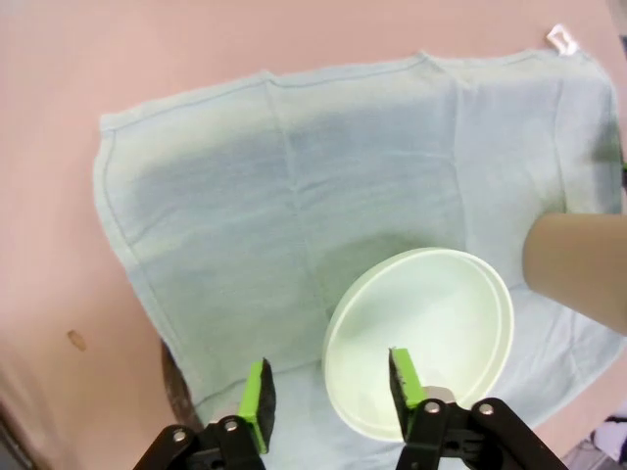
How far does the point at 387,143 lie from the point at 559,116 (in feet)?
0.585

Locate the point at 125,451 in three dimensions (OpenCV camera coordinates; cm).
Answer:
(-12.9, 14.8, 19.7)

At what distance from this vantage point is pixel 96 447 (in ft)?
0.625

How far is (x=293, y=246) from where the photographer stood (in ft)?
0.646

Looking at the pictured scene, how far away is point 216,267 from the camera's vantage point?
185 mm

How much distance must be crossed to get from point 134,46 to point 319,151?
121 mm

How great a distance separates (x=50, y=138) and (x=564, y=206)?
373 millimetres

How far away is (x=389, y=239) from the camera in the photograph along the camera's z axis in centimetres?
21.3

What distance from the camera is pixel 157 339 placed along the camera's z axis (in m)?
0.190

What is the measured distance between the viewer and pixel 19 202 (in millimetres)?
154

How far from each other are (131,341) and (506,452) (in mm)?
195

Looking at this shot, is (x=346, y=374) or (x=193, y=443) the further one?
(x=346, y=374)

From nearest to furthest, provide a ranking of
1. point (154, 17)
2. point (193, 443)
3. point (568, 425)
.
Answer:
point (193, 443) < point (154, 17) < point (568, 425)

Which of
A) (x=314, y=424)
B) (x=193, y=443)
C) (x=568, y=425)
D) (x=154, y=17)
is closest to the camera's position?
(x=193, y=443)

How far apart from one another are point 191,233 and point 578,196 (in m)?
0.313

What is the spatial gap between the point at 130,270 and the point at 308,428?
0.501ft

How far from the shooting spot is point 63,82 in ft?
0.492

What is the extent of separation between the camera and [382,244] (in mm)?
212

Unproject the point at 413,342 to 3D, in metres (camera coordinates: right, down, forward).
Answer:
(0.064, 0.061, 0.204)

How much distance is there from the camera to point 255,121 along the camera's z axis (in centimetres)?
17.4

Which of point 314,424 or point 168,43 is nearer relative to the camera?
point 168,43

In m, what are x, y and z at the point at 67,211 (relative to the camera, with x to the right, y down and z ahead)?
(-0.133, -0.017, 0.164)

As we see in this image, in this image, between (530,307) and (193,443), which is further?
(530,307)
